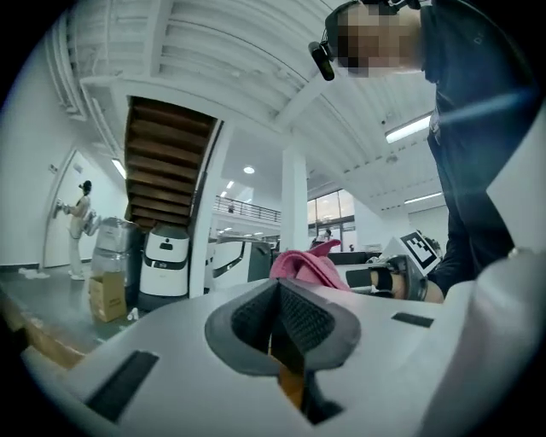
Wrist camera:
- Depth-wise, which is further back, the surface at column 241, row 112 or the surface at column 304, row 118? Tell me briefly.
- the surface at column 304, row 118
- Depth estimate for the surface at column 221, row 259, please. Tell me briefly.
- The depth is 1.35 m.
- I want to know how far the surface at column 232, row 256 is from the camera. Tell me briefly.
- Somewhere near 1.37 m.
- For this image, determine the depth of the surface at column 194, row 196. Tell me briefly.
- Around 2.08 m.
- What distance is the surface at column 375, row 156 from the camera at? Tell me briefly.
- I'd say 2.00 m.
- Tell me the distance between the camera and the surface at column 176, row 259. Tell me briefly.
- The depth is 1.32 m.
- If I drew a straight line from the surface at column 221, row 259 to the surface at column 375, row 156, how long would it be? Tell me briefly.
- Approximately 3.10 m.
